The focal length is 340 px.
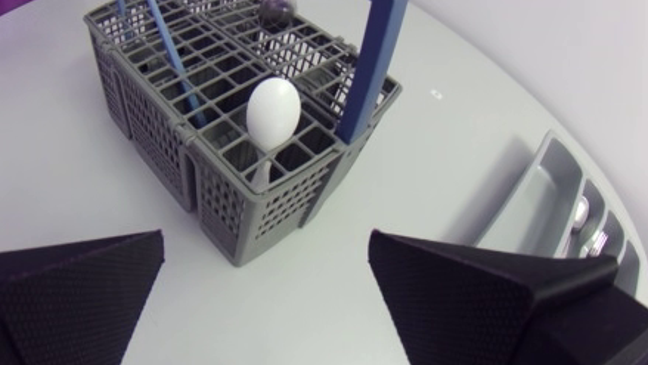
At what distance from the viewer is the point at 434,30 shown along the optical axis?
0.593m

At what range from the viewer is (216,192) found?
7.49 inches

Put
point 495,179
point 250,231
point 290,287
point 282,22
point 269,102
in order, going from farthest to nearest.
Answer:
point 495,179 → point 290,287 → point 282,22 → point 250,231 → point 269,102

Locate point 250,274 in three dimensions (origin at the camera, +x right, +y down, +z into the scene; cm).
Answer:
(-5.6, 7.3, 25.3)

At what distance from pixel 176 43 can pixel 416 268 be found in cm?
21.1

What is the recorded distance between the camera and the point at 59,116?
268 mm

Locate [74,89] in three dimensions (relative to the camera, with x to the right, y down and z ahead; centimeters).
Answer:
(-27.8, -10.2, 29.0)

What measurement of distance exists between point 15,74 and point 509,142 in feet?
2.299

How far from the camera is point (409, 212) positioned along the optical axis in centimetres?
33.0

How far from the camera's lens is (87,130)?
270 millimetres

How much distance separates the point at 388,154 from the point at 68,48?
1.408 ft

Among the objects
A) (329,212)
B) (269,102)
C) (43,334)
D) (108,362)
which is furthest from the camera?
(329,212)

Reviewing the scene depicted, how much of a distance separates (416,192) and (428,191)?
0.053ft

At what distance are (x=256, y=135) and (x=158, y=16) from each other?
3.44 inches

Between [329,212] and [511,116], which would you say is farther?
[511,116]

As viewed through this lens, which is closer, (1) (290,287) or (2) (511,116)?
(1) (290,287)

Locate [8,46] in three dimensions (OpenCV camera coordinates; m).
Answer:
(-0.446, -0.189, 0.289)

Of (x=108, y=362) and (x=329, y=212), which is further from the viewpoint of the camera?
(x=329, y=212)

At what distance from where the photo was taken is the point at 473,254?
6.8cm

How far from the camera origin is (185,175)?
0.682 feet

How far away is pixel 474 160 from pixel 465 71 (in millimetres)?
215

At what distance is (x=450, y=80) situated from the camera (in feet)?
1.634

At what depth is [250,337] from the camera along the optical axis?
0.741ft
